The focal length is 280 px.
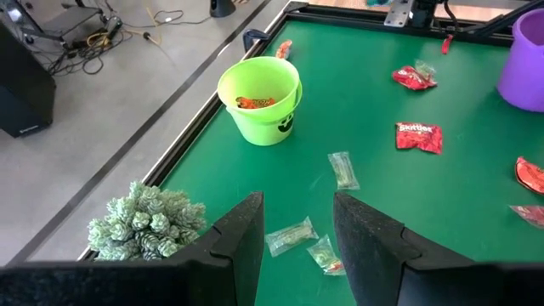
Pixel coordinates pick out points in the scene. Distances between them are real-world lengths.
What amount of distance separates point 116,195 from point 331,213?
58.37 inches

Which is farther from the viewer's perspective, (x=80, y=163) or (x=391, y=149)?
(x=80, y=163)

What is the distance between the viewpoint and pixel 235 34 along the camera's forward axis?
2.44m

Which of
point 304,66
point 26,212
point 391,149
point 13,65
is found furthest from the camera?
point 13,65

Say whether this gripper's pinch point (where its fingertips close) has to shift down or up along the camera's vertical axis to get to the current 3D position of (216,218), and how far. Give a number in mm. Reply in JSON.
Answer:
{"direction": "down", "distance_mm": 87}

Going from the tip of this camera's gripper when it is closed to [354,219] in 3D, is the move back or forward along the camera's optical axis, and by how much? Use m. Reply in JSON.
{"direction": "back", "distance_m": 0.026}

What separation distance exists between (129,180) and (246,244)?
5.721ft

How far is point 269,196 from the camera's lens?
0.48m

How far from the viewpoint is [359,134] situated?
0.54m

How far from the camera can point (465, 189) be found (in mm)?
444

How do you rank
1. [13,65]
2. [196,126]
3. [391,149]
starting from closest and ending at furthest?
1. [391,149]
2. [196,126]
3. [13,65]

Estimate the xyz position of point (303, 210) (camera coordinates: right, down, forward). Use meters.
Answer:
(0.047, 0.091, 0.458)

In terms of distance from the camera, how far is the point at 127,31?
269.5 cm

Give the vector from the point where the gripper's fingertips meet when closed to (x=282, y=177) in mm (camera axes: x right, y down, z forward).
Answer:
(5, 20, 392)

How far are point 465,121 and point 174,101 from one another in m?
1.85

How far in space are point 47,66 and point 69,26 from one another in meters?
0.50

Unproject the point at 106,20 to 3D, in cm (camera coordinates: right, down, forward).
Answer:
(-171.4, -137.9, 278.2)

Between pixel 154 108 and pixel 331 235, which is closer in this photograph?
pixel 331 235

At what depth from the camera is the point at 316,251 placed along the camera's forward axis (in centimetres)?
41.1

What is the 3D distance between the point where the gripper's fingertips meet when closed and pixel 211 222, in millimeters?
387

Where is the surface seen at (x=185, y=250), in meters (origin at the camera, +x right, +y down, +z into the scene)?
(-0.020, 0.022, 0.063)

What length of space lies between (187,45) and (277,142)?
7.387ft

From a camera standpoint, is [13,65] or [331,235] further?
[13,65]

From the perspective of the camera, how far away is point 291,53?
725 millimetres

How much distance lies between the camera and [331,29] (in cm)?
76.6

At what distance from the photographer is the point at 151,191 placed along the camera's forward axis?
0.35m

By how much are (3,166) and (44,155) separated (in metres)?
0.27
